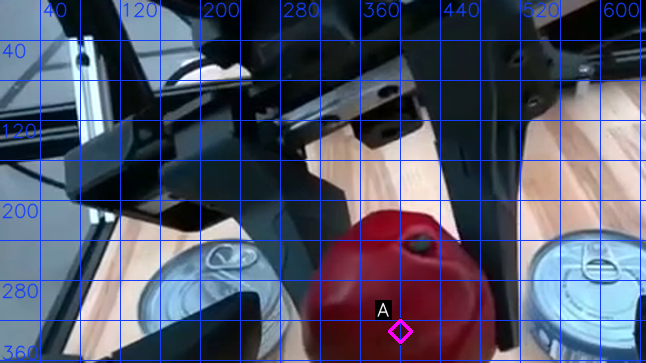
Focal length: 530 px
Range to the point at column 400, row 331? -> About 101 mm
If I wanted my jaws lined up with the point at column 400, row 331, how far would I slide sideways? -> 11 mm to the left
